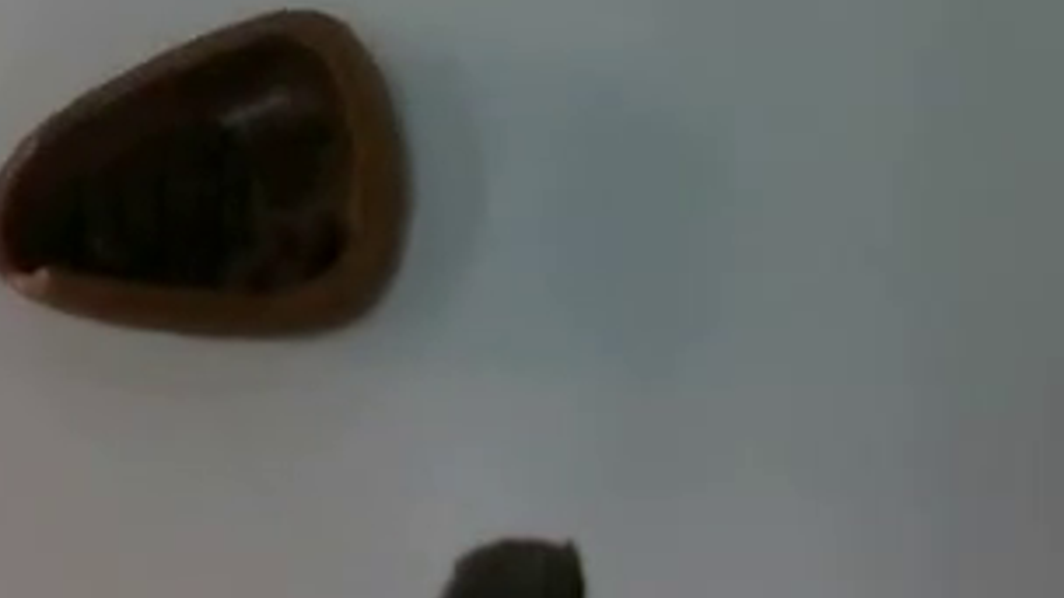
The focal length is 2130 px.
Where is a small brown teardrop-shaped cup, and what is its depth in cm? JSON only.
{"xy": [215, 197], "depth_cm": 48.5}
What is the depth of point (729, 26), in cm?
50.9
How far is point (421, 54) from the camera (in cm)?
51.2
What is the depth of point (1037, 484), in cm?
46.1
